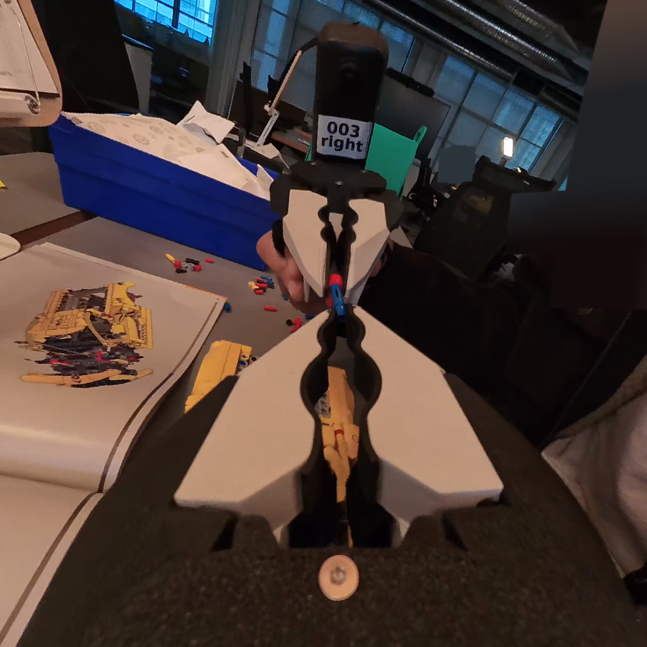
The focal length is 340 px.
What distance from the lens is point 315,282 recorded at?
0.17 metres

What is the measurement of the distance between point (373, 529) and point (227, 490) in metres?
0.15

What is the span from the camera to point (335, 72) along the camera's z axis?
227mm

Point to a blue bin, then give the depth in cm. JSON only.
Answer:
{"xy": [152, 191], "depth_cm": 45.7}

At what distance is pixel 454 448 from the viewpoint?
7.1 cm

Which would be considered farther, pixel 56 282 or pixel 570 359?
pixel 56 282

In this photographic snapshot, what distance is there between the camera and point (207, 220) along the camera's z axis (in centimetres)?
47.2

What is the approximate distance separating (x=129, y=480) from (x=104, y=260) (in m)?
0.40

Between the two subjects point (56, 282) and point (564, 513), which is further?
point (56, 282)

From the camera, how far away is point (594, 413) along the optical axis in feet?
0.96

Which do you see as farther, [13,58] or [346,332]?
[13,58]

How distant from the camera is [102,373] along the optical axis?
0.24 meters

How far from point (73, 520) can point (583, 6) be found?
5.83 m

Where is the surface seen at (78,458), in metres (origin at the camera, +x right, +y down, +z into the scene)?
(-0.128, 0.073, 0.186)

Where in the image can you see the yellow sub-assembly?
(222, 366)

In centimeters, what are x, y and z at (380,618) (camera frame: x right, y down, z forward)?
(0.8, 4.0, 4.3)

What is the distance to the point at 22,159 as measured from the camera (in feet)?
1.82

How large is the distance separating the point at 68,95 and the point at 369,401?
112.2 centimetres

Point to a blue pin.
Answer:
(338, 303)

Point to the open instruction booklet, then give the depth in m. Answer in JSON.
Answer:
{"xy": [73, 375], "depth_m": 0.230}

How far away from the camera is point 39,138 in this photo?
62.4 cm
